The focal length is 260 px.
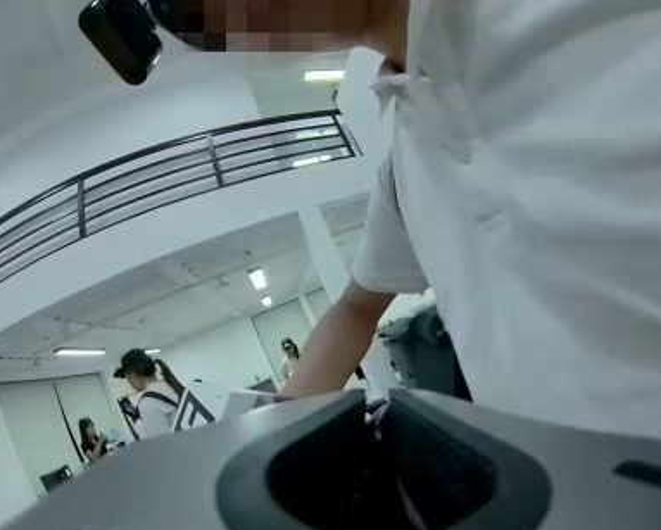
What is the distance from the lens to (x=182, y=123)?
2.633m

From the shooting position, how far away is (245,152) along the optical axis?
2631mm

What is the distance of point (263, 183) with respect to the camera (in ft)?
7.983

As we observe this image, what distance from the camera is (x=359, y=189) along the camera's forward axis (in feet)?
8.535

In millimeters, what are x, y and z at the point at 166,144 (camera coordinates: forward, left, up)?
(2490, 1782, 1259)

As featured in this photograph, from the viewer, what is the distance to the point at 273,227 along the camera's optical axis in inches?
99.67

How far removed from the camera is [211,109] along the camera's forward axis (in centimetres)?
274.7

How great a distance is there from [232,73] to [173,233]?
232.1 cm

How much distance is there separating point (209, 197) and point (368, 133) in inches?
68.12

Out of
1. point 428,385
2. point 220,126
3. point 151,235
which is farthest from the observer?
point 220,126

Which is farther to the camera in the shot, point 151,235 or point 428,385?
point 151,235

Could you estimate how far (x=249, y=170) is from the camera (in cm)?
262.8

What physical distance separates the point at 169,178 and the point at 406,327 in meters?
2.603

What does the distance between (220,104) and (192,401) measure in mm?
3489

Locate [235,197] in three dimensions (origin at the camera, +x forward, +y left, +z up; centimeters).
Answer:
(235.6, 88.2, 61.2)

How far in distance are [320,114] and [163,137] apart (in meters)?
1.799

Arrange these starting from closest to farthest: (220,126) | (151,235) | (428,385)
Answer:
1. (428,385)
2. (151,235)
3. (220,126)

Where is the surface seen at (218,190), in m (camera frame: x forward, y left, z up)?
(2.340, 1.048, 0.677)

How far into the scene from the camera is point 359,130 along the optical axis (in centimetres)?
274.3

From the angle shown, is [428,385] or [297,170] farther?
[297,170]

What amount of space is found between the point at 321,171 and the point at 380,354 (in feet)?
6.068

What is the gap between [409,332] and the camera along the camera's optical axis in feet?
4.684
